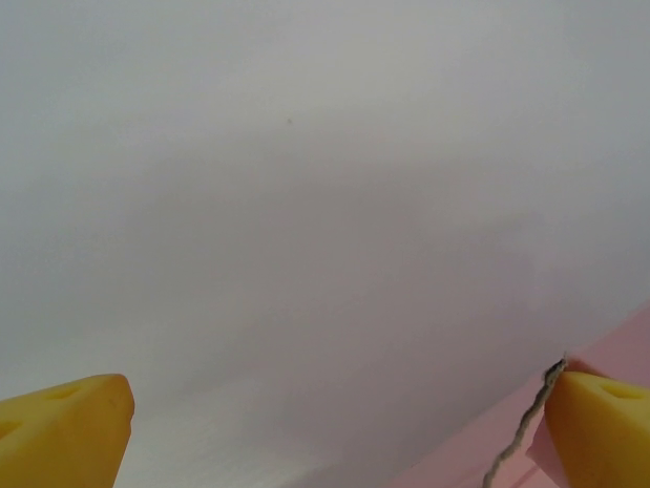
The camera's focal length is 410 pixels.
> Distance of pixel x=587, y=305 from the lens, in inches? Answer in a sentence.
Relative to the camera, pixel x=587, y=305 sits at a depth of 10.7 inches.
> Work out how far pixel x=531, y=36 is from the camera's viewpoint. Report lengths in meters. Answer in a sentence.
The depth of pixel x=531, y=36 is 0.342 meters.
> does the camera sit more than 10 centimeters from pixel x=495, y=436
yes
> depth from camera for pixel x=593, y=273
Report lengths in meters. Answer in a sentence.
The camera is separated from pixel x=593, y=273 by 0.281 meters.
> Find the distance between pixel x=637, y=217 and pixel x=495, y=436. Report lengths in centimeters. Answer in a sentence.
The distance separating pixel x=637, y=217 and pixel x=495, y=436 is roughly 20.1 centimeters.
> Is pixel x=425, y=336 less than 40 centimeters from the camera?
yes
